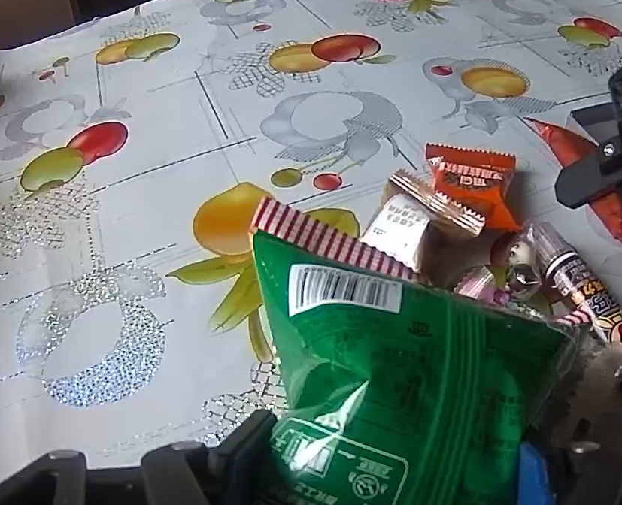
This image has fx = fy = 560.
Query: Which is further off, pixel 614,485 or the green snack bag at 403,403?
Result: The green snack bag at 403,403.
Query: camera distance: pixel 415,498 less than pixel 78,357? Reply YES or NO.
Result: YES.
Query: How far away from the viewer does pixel 549,251 sit? Use millimetres.
Result: 270 millimeters.
Query: is pixel 150,144 behind pixel 11,106 depth-wise
Reply YES or NO.
Result: NO.
